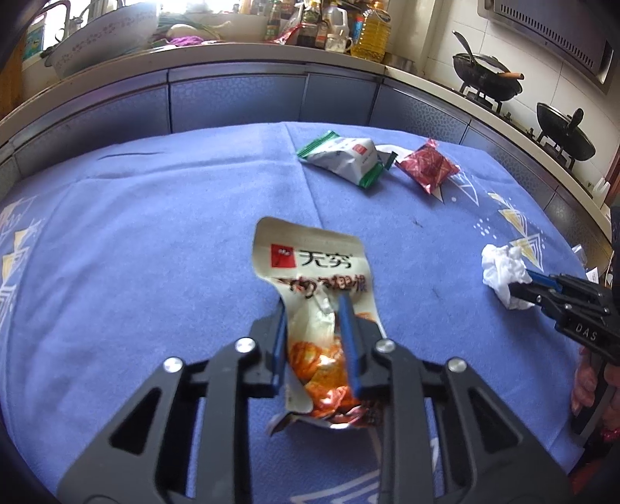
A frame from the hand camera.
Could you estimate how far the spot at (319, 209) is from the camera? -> 19.1cm
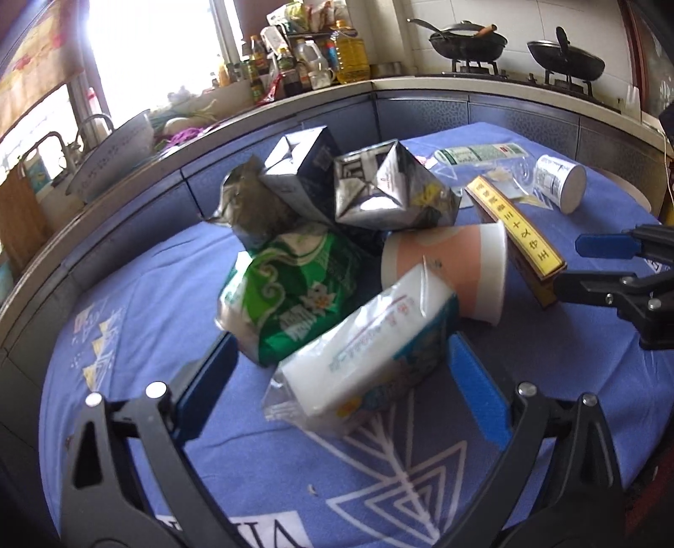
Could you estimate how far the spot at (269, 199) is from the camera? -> 17.3cm
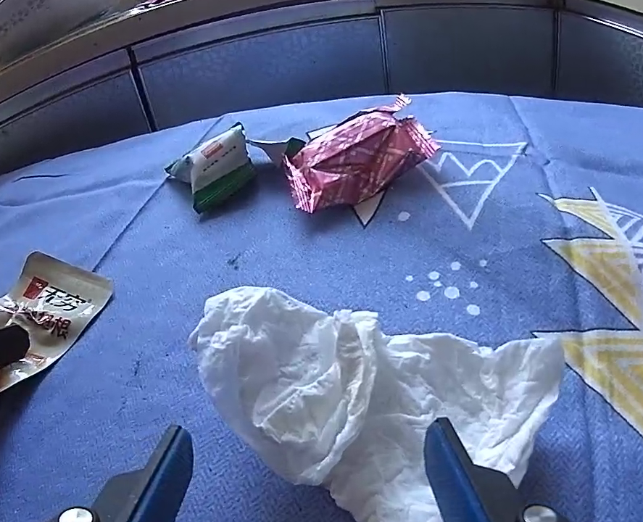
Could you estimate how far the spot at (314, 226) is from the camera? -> 23.9cm
